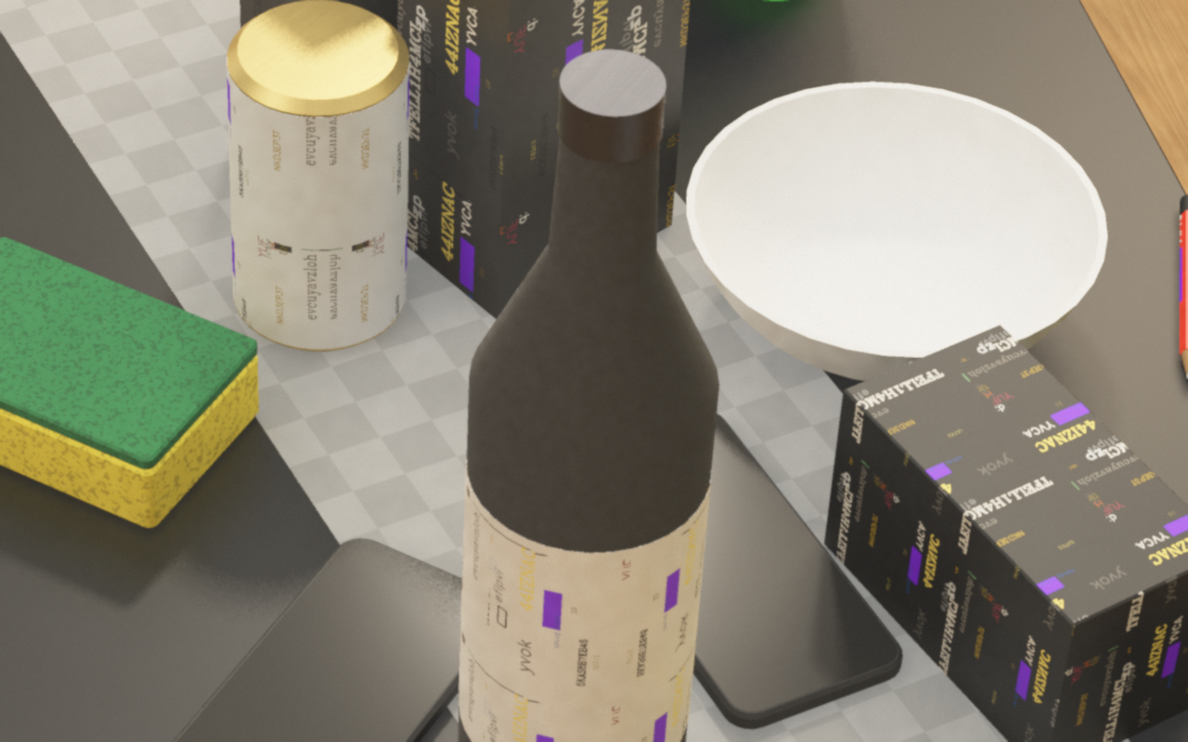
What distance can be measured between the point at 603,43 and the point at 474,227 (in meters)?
0.089

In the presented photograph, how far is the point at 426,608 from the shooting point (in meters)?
1.290

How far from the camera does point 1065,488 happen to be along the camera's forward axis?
124.9 centimetres

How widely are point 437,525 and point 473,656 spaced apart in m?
0.160

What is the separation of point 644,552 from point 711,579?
188 millimetres

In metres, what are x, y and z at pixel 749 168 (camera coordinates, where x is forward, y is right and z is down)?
(1.437, 0.060, -0.079)

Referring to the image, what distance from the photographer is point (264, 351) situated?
139.5 centimetres

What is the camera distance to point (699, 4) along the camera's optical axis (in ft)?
5.135

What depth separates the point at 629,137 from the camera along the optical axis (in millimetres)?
1036

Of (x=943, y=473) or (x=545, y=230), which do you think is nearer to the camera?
(x=943, y=473)

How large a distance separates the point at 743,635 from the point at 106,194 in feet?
1.112

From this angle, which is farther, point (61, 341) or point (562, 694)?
point (61, 341)

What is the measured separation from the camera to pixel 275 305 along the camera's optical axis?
1380mm

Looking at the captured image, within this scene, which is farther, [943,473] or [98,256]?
[98,256]

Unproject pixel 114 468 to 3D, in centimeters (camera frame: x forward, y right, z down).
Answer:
(130.9, -17.0, 3.5)

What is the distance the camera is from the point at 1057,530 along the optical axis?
4.049ft

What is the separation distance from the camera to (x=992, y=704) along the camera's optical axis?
4.158 ft
